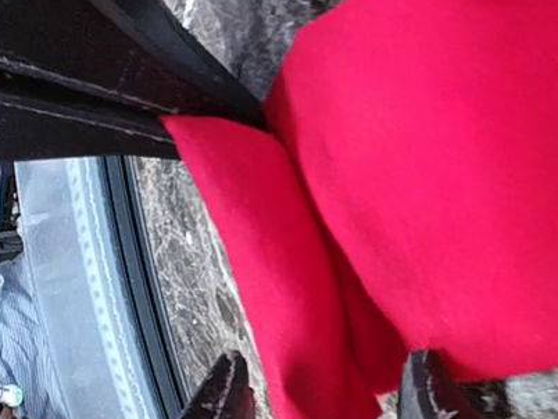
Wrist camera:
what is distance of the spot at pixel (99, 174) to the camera 0.263 m.
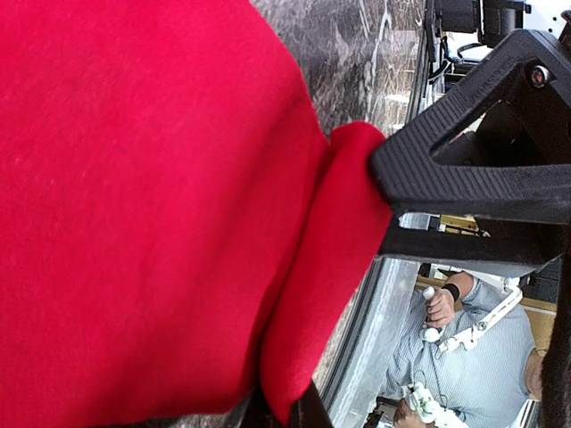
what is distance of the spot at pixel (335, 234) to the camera 0.077 m.
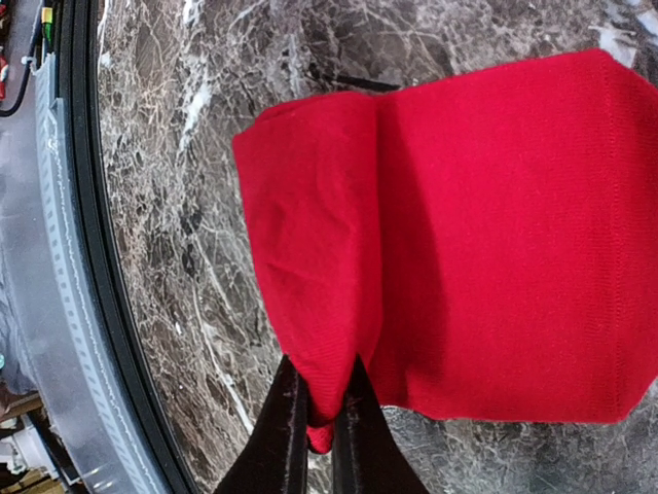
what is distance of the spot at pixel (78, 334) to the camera 0.218 m.
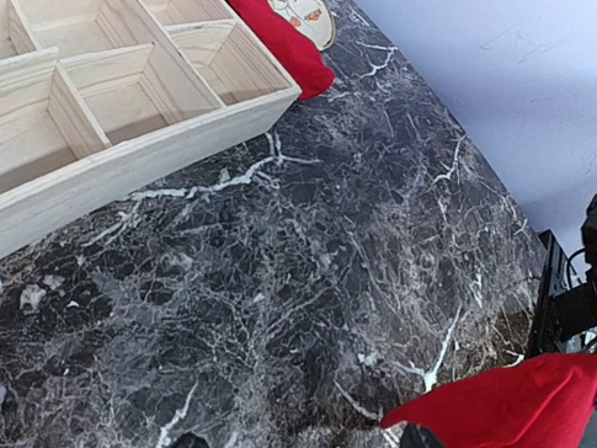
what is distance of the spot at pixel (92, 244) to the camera 0.216 m.
